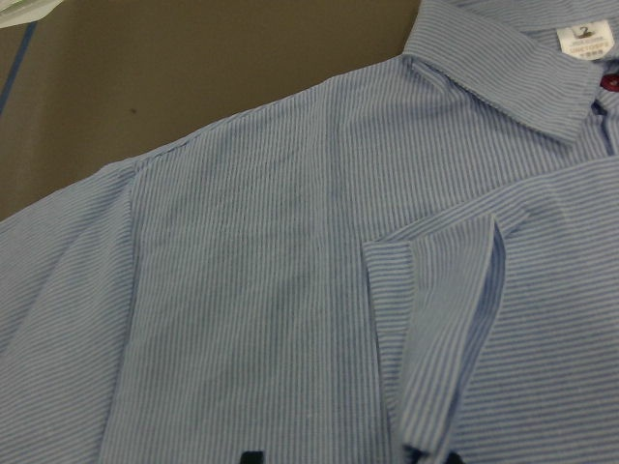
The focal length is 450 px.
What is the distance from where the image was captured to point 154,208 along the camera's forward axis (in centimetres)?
26.0

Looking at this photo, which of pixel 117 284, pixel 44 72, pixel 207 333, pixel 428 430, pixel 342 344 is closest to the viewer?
pixel 428 430

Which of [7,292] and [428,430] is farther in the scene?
[7,292]

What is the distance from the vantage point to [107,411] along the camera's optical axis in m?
0.213

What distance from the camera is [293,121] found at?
264 millimetres

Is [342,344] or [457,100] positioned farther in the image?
[457,100]

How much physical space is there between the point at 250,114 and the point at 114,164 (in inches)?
3.62

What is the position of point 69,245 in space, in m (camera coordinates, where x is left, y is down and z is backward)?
(0.141, 0.008, -0.261)

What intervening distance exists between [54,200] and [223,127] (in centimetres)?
11.6

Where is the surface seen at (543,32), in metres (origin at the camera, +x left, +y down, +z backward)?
(-0.129, -0.111, -0.248)

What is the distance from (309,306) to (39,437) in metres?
0.146

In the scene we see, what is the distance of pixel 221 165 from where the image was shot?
262 mm

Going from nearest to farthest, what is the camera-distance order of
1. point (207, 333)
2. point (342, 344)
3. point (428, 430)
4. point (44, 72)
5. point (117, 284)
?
point (428, 430) < point (342, 344) < point (207, 333) < point (117, 284) < point (44, 72)

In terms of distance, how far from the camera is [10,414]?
224 mm

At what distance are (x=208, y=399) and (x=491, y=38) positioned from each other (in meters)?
0.237

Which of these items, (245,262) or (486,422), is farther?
(245,262)

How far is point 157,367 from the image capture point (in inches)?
8.54

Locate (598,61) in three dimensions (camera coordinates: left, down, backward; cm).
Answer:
(-15.1, -8.9, -23.3)

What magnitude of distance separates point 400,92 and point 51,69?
0.269 m

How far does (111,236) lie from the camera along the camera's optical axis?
256mm

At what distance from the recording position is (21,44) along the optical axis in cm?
36.7

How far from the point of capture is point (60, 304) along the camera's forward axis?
24.5 cm

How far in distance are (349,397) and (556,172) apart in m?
0.141
